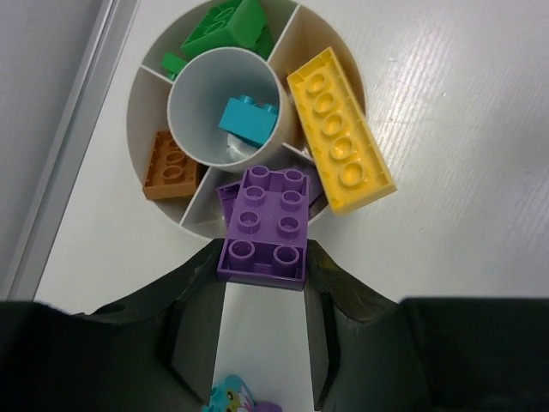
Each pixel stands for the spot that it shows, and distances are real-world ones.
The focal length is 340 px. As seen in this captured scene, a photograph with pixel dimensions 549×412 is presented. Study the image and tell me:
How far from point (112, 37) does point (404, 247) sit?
34.7cm

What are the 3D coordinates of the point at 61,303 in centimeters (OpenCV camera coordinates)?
(-21.2, 9.8, 32.8)

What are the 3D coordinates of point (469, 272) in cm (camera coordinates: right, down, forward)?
(15.2, 5.2, 25.2)

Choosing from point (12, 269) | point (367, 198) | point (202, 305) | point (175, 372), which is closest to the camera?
point (175, 372)

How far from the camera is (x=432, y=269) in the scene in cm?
25.8

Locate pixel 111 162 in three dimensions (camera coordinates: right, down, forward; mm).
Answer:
(-156, -41, 317)

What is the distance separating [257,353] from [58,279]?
213 mm

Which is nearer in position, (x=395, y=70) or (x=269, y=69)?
(x=269, y=69)

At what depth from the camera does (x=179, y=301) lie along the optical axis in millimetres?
79

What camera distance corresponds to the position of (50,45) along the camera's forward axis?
0.33 meters

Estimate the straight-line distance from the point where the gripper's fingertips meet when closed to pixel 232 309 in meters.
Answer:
0.16

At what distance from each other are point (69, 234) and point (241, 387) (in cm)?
22.2

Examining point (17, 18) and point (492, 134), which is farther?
point (17, 18)

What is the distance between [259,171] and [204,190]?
55 millimetres

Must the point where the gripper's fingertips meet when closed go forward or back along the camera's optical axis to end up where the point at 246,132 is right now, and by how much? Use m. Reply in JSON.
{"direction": "forward", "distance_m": 0.043}

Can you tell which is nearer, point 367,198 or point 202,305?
point 202,305

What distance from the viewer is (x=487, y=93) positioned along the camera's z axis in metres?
0.25

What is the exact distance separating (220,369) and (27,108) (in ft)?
1.04

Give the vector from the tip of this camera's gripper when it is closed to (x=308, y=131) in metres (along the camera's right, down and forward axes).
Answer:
(0.025, -0.057, 0.032)

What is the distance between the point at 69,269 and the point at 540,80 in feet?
1.44

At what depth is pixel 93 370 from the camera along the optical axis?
0.155 ft

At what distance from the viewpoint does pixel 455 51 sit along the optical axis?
25.5cm

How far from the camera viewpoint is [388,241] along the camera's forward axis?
265 millimetres

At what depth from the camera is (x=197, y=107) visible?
0.621 feet

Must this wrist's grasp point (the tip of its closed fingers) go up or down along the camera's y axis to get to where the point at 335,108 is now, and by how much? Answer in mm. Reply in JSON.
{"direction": "up", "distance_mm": 69}

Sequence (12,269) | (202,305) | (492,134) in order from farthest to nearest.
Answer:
(12,269) > (492,134) > (202,305)

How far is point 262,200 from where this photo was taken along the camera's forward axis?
0.460 ft
